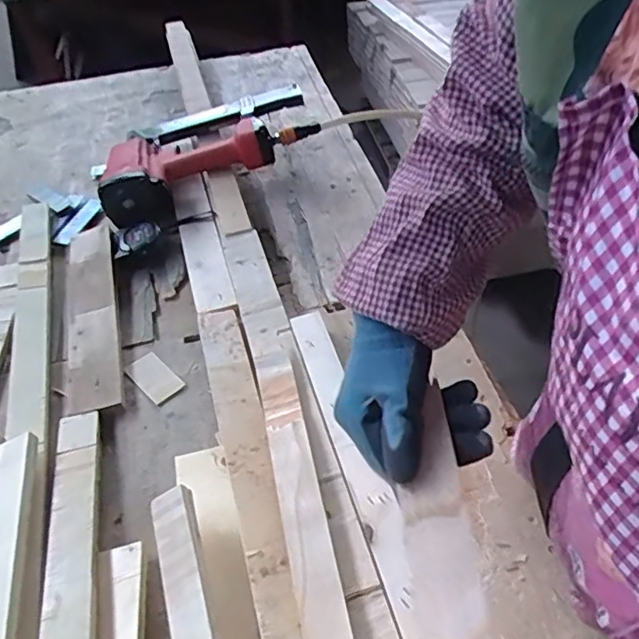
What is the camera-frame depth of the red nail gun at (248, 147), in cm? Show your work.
Opposite edges: (103, 212), (297, 86)
Physical span across the line of sight ≈ 37.2 cm
Span in pixels = √((297 − 103)² + (212 − 86)²) = 231 px
Focal length ≈ 590 px
Depth = focal length × physical span ÷ span in pixels = 590 × 37.2 ÷ 231 = 95.0 cm
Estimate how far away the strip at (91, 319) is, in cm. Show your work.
Opposite edges: (95, 227), (94, 411)
Physical span across the line of sight ≈ 23.6 cm
Span in pixels = √((95 − 94)² + (411 − 227)²) = 184 px
Depth = focal length × physical span ÷ span in pixels = 590 × 23.6 ÷ 184 = 75.7 cm
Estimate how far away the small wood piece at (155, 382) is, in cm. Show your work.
Opposite edges: (137, 359), (172, 397)
Physical span across the line of sight ≈ 5.9 cm
Span in pixels = √((172 − 137)² + (397 − 359)²) = 52 px
Depth = focal length × physical span ÷ span in pixels = 590 × 5.9 ÷ 52 = 66.9 cm
